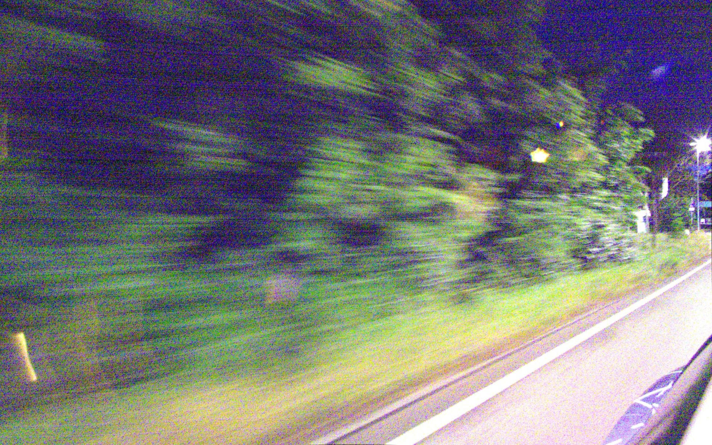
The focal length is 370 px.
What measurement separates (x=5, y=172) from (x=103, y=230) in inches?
42.7

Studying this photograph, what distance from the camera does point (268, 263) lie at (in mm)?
4840

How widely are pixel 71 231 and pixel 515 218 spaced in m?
7.61

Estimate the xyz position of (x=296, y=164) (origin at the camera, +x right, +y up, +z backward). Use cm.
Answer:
(-84, 79, -557)

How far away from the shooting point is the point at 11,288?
2599mm

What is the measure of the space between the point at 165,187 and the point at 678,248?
15325 millimetres

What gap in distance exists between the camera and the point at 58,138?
4.85 meters

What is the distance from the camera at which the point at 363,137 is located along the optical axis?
7.29 meters

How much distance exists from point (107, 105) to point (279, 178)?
249 cm

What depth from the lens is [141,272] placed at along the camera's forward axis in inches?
135

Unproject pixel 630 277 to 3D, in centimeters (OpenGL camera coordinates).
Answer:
(615, -126, -812)

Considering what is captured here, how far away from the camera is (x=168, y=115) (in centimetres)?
523

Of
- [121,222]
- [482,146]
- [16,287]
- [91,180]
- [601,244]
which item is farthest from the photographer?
[601,244]

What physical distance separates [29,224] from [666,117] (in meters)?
57.0

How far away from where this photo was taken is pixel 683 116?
3998cm

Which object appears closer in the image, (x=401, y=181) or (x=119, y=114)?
(x=119, y=114)

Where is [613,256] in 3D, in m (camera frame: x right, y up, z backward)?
(7.01, -0.98, -9.82)

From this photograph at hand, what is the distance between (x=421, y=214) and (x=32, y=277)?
18.9ft

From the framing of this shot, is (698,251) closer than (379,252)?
No

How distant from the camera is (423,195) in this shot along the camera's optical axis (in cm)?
604

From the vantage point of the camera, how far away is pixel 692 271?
1094 cm

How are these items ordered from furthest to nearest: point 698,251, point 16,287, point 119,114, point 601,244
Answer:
point 698,251 → point 601,244 → point 119,114 → point 16,287
